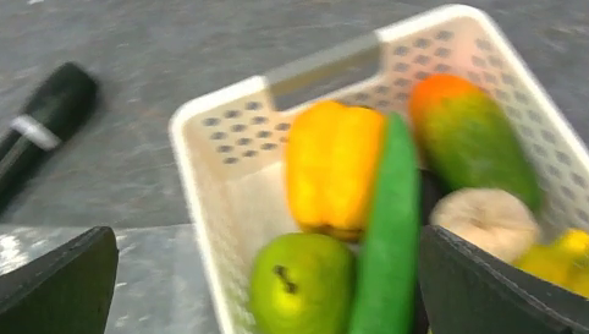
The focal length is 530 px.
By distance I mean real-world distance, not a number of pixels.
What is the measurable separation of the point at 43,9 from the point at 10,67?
0.076 m

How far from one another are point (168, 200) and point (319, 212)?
140 mm

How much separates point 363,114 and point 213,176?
114 mm

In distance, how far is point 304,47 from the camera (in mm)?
453

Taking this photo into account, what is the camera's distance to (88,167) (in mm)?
429

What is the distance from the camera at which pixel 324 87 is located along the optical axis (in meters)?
0.349

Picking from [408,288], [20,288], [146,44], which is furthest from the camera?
[146,44]

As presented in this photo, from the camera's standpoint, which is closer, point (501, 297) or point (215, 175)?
point (501, 297)

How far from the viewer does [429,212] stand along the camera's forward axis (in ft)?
1.027

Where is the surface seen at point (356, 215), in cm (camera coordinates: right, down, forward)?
(3.6, 2.9, 31.5)

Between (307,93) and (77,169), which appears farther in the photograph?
(77,169)

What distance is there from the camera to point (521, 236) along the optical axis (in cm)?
27.2

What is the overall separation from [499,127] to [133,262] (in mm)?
264

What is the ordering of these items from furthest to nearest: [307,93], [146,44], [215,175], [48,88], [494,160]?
[146,44] > [48,88] > [215,175] > [307,93] > [494,160]

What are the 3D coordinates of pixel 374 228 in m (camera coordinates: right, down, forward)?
(0.044, 0.034, 0.293)

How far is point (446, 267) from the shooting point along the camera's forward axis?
0.410 ft

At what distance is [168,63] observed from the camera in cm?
47.0

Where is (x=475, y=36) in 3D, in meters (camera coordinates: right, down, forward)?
(0.115, -0.083, 0.340)

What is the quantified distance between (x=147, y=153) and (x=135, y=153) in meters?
0.011

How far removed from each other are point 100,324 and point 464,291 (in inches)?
3.50

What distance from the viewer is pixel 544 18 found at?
0.429m

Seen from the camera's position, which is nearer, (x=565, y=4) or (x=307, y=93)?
(x=307, y=93)

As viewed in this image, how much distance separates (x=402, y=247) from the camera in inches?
11.26
